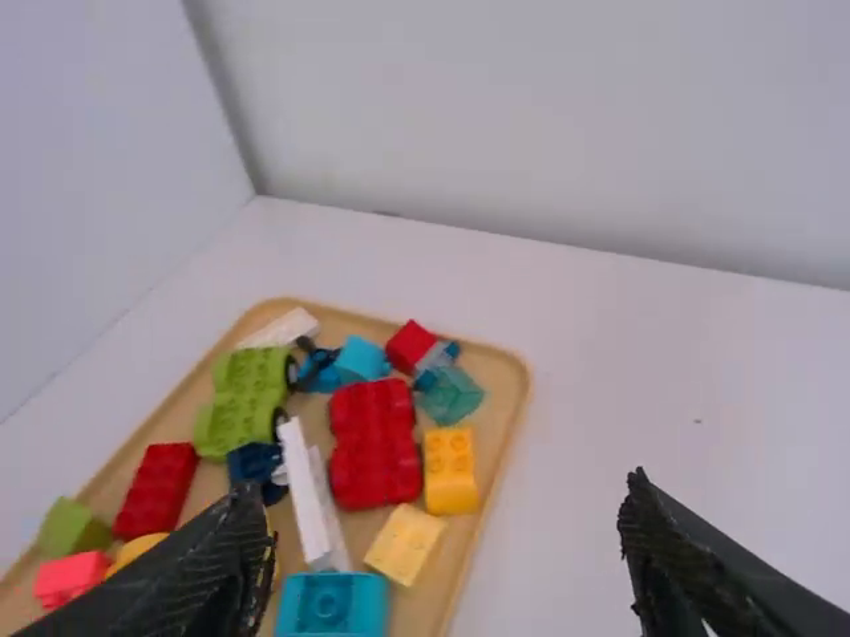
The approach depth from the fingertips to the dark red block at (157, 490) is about 18.6cm.
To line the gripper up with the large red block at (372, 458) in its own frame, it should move 4.3cm to the left and 15.9cm down.
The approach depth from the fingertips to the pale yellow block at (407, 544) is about 14.6cm.
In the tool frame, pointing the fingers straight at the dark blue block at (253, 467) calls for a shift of 11.9cm to the left and 15.8cm down.
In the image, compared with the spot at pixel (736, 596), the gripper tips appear higher.
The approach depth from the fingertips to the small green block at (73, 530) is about 15.8cm.
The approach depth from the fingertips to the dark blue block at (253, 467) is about 18.9cm.
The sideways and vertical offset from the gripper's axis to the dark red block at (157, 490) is 18.5cm to the left and 17.6cm down.
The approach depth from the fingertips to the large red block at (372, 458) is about 19.9cm.
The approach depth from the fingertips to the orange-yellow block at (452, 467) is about 19.3cm.
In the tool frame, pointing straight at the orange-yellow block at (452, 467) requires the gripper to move down.
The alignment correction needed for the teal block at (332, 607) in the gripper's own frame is 5.7cm to the left and 19.0cm down.
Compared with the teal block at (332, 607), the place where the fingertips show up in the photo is higher.
